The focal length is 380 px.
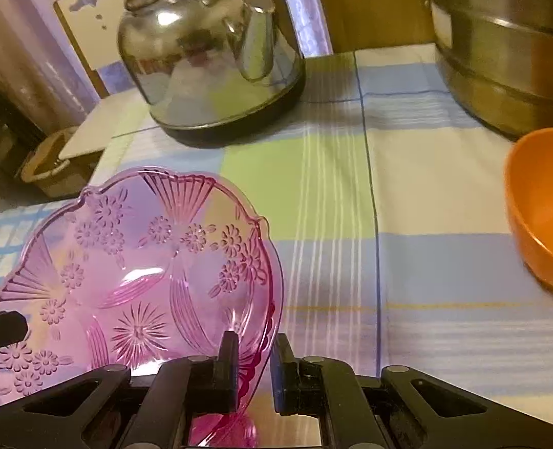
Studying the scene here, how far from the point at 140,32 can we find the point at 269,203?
25.1 centimetres

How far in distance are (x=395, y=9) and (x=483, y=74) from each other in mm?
223

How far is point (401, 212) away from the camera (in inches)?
13.69

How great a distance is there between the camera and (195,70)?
1.321 feet

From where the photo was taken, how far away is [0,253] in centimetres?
94.8

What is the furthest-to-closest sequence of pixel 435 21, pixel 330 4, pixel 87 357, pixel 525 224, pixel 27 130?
pixel 27 130 → pixel 330 4 → pixel 435 21 → pixel 525 224 → pixel 87 357

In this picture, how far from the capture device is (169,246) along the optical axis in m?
0.193

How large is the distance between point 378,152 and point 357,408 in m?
0.363

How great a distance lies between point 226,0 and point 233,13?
0.056 ft

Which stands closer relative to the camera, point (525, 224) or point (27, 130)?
point (525, 224)

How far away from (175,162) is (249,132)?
0.339ft

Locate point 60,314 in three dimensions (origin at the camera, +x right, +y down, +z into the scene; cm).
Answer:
(-11.8, 4.8, 18.2)

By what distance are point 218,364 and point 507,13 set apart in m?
0.352

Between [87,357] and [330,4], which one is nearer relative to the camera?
[87,357]

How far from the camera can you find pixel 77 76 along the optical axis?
1.511 m

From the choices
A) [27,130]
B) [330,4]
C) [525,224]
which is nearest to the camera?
[525,224]

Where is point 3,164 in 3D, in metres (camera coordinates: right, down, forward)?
(-1.470, -0.351, 1.682)

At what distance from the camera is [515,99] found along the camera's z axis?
12.30 inches

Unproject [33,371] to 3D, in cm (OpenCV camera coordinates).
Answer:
(-12.3, 7.4, 15.6)

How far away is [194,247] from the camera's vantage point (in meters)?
0.187

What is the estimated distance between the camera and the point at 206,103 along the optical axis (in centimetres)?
43.0

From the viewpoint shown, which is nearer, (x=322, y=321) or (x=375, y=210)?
(x=322, y=321)

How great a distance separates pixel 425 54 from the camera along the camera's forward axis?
49.1cm
